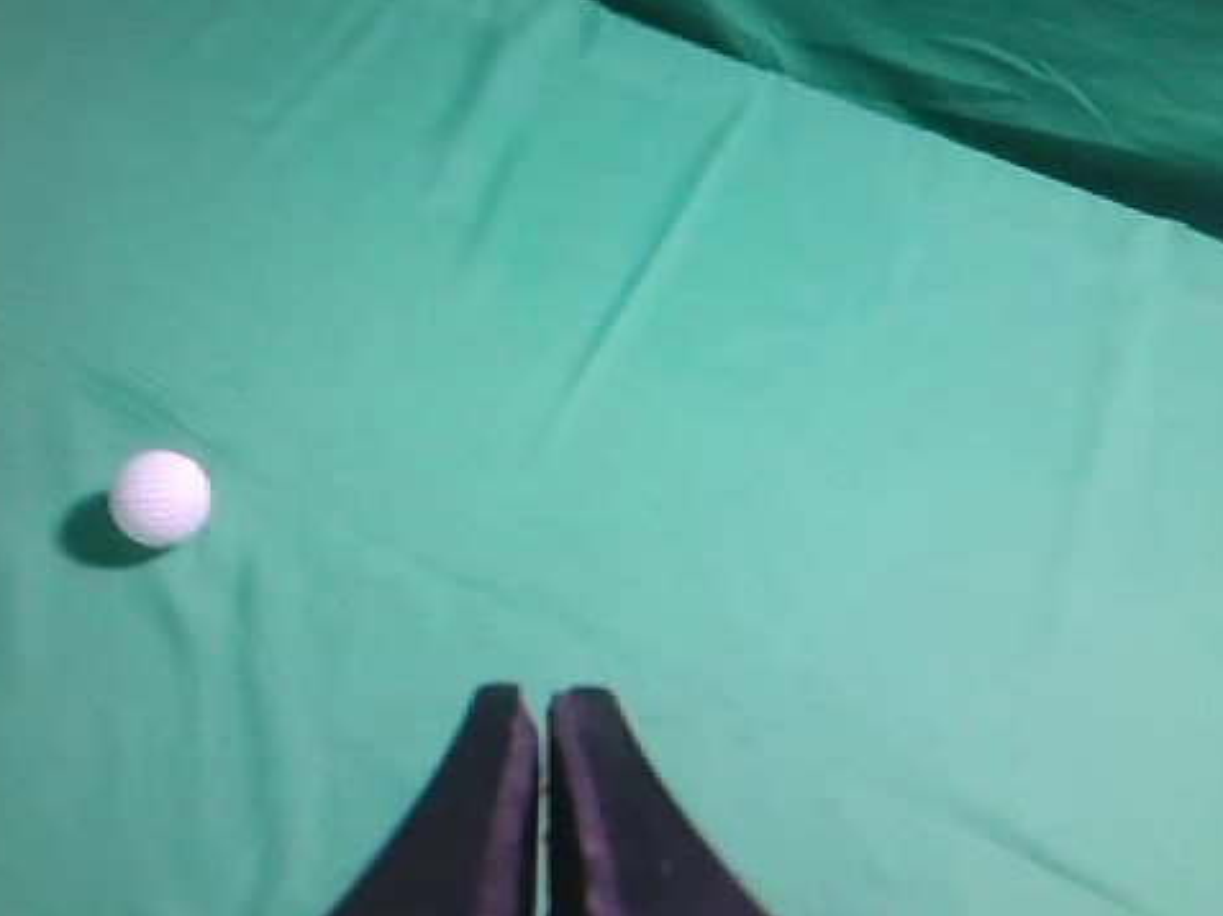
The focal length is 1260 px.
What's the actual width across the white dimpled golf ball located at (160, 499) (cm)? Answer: Approx. 4.0 centimetres.
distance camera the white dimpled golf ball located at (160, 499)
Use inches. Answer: Approx. 20.8 inches.
